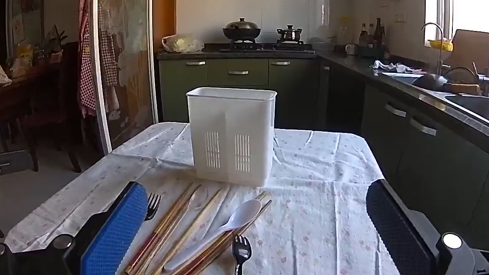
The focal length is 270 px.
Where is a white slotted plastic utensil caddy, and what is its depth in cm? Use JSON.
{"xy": [230, 120], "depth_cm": 42.6}
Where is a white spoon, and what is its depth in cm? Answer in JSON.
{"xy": [247, 211], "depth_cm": 36.5}
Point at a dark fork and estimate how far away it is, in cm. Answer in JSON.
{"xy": [240, 245], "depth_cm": 30.5}
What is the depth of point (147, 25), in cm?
182.6
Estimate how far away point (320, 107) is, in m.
2.033
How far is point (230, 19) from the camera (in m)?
2.467
